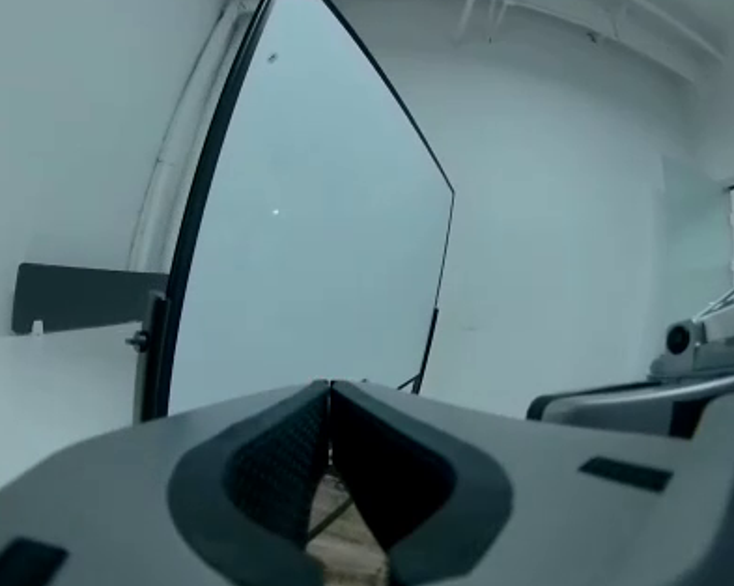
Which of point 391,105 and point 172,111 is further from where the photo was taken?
point 172,111

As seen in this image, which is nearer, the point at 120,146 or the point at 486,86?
the point at 120,146

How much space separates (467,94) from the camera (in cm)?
146.8

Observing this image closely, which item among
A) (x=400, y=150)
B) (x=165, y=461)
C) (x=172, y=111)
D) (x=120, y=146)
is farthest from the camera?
(x=172, y=111)

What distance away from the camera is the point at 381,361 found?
34.44 inches

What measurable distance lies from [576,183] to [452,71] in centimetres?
105.5

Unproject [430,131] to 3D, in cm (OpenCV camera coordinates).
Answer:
(40.0, -93.3, 148.6)

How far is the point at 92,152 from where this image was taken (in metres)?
0.687

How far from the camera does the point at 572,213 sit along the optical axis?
1.526 metres

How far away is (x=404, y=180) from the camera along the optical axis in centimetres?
75.7

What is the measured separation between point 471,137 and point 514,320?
1.089 meters

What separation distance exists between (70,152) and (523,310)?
2.263 metres

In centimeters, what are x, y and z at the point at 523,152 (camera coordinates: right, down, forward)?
(98.2, -81.3, 149.8)

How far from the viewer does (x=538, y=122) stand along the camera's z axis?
148.2 cm

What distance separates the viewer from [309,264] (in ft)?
1.559

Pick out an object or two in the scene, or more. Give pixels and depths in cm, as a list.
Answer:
- whiteboard (307, 232): 45.1 cm

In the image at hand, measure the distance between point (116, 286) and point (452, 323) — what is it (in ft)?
5.411

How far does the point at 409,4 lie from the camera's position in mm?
1415
